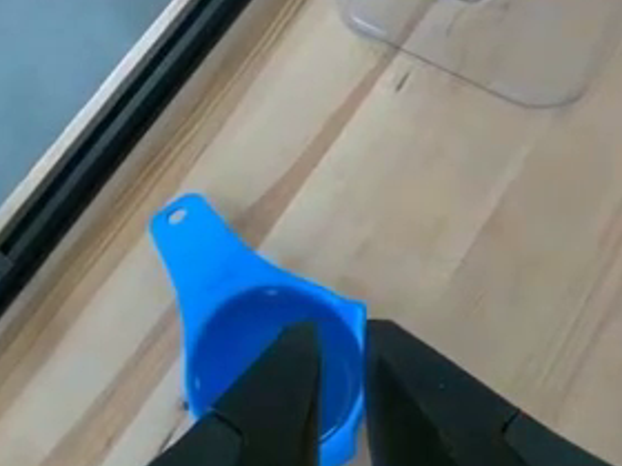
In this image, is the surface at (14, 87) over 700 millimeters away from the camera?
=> Yep.
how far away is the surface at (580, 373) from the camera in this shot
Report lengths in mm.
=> Looks like 314 millimeters.
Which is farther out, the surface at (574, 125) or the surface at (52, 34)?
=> My answer is the surface at (52, 34).
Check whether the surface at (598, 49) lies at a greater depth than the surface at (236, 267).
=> Yep.
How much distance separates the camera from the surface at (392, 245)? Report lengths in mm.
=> Looks like 350 millimeters.
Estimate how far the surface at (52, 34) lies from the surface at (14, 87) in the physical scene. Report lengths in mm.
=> Roughly 147 millimeters in a straight line.
